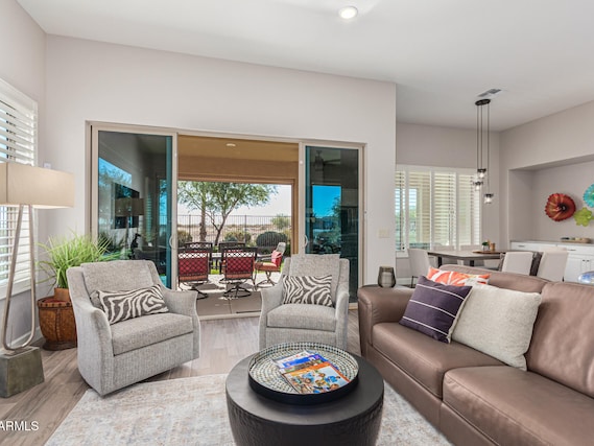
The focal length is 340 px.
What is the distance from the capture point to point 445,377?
5.75 feet

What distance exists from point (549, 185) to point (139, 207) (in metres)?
7.35

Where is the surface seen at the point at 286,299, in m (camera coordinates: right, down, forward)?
(-0.10, 0.71, 3.14)

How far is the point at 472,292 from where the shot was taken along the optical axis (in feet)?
7.20

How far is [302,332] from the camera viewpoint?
110 inches

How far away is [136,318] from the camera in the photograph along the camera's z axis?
262 cm

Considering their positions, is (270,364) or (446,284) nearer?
(270,364)

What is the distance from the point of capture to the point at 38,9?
3203 millimetres

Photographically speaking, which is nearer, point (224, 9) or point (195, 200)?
point (224, 9)

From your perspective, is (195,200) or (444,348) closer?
(444,348)

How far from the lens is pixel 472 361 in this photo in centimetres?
185

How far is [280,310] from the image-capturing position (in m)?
2.89

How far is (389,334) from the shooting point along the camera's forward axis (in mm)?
2309

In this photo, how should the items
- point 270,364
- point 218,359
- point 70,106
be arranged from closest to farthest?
1. point 270,364
2. point 218,359
3. point 70,106

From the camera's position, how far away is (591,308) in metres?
1.67

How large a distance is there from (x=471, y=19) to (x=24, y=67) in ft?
14.1

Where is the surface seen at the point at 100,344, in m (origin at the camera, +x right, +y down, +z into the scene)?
(-1.28, 0.79, 2.21)

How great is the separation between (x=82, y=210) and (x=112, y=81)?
1457 mm

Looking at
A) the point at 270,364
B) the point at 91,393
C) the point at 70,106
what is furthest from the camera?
the point at 70,106

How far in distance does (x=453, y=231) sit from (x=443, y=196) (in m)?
0.71

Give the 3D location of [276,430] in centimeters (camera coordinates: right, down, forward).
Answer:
(-8, 82, 132)

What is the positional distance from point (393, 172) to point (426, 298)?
8.87ft

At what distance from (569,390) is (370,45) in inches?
140
